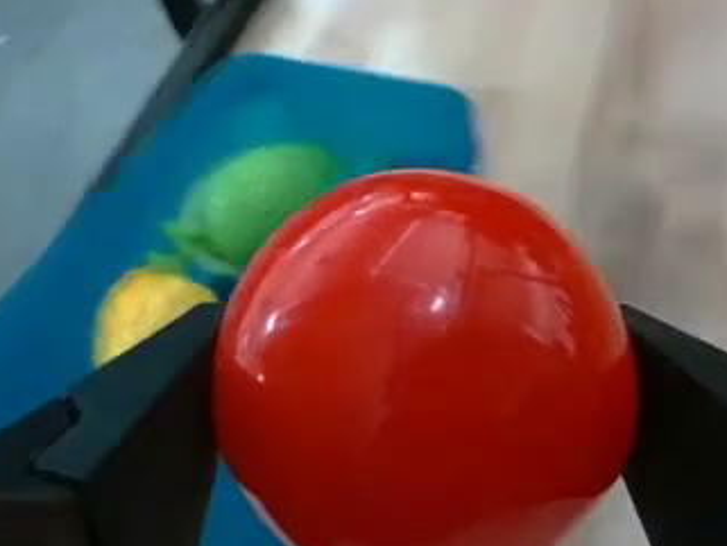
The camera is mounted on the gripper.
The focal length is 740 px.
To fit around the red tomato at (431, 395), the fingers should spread 5 cm.
